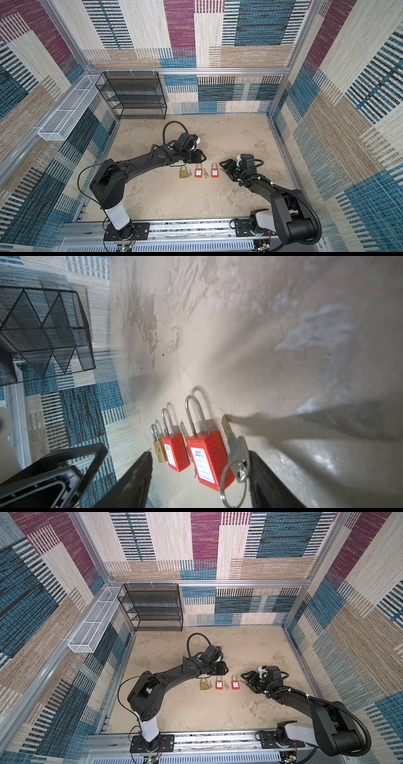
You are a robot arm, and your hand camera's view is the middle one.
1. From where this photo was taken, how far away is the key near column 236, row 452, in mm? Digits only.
98
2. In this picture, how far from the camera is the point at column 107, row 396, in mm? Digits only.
765
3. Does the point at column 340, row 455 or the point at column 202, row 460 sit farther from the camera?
point at column 202, row 460
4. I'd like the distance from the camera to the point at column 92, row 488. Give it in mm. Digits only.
628
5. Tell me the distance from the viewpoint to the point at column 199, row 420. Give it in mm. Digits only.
169
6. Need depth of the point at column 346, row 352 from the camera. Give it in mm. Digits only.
62
